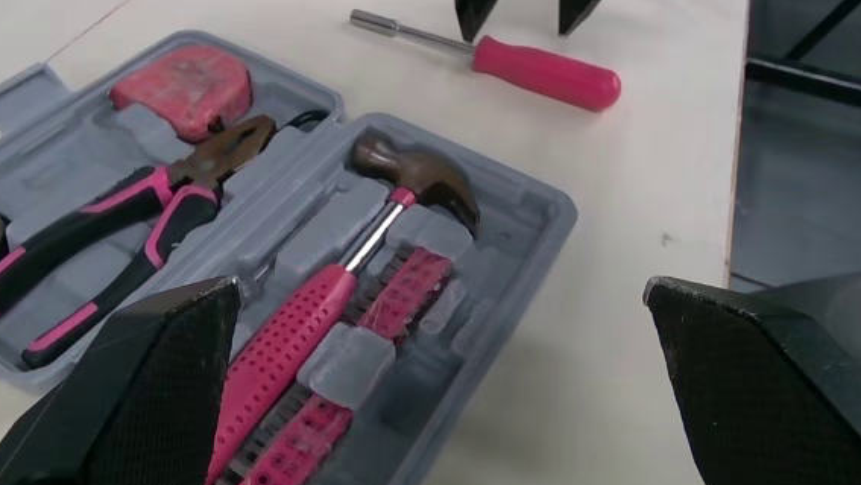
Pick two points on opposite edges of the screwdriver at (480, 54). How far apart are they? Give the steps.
Actual size ≈ 17.5 cm
Edges: (350, 15), (618, 95)
Size in the image = √((618 - 350)² + (95 - 15)²) = 280 px
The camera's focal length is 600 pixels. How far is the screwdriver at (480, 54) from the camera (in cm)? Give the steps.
Depth = focal length × actual size / size in the image = 600 × 17.5 / 280 = 37.5 cm
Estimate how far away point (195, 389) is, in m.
0.080
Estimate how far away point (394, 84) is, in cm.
35.5
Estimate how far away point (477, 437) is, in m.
0.223
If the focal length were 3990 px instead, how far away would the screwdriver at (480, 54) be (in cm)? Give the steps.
Depth = focal length × actual size / size in the image = 3990 × 17.5 / 280 = 249.4 cm
